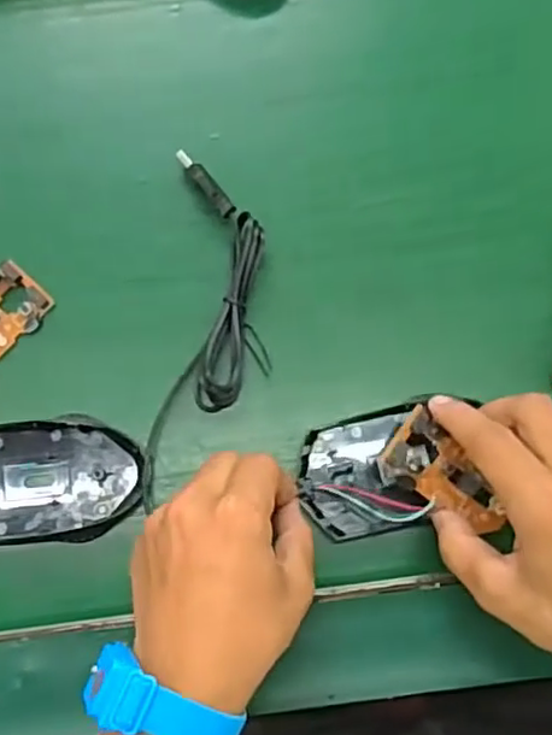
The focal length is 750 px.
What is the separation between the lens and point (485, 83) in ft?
1.52

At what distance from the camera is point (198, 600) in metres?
0.30

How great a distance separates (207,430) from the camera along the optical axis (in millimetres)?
404

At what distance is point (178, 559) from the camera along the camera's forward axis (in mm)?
309

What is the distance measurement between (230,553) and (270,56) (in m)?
0.31

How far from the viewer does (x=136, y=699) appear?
29.1 centimetres

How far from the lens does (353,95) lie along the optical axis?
465 millimetres

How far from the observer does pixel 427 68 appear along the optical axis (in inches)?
18.57

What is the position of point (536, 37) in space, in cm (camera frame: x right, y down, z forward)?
(15.4, -19.3, 47.2)

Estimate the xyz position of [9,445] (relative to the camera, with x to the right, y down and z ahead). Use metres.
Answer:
(-0.144, 0.043, 0.400)

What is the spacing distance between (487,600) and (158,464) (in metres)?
0.18

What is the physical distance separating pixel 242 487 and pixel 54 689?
0.16 metres

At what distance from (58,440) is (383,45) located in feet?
1.00

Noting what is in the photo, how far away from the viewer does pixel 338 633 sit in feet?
1.31

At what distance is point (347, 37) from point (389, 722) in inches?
18.45

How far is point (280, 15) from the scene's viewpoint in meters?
0.48

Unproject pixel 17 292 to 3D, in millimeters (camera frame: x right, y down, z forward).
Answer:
(-144, -40, 421)

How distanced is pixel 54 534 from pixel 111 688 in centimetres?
11.3
